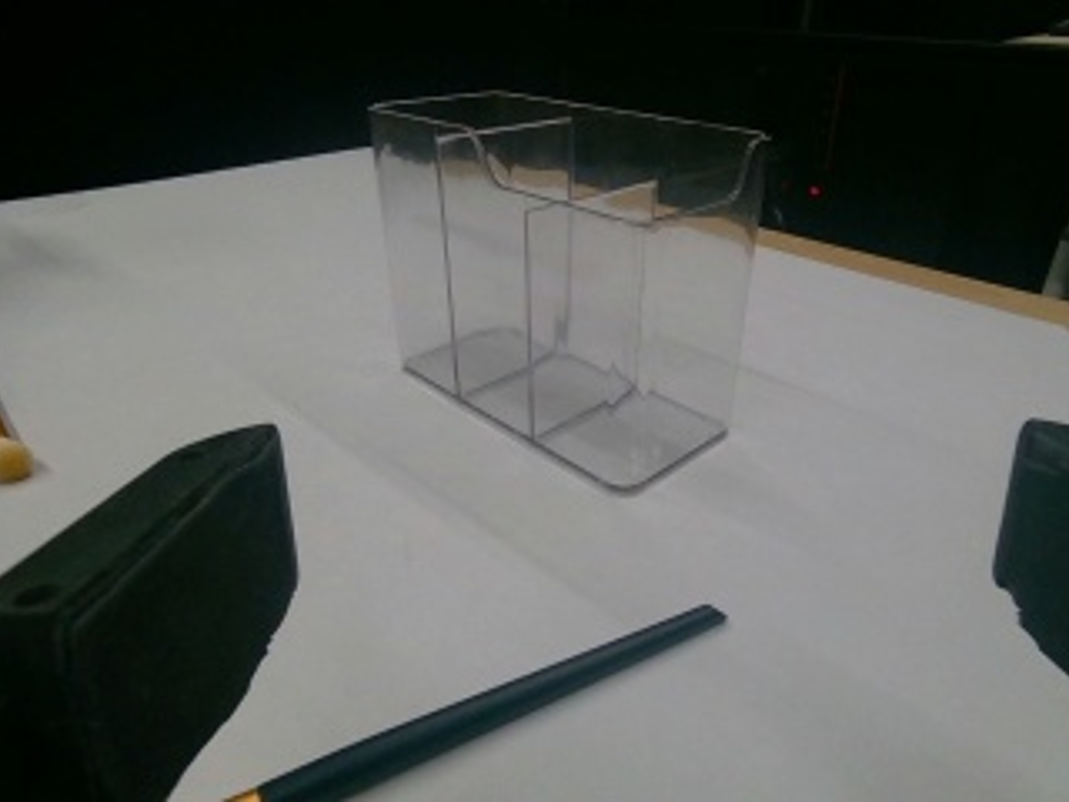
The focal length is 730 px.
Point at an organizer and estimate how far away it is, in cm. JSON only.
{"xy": [576, 285], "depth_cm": 20.5}
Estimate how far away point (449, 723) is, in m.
0.150
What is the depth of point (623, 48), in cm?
144.2
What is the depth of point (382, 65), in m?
1.354
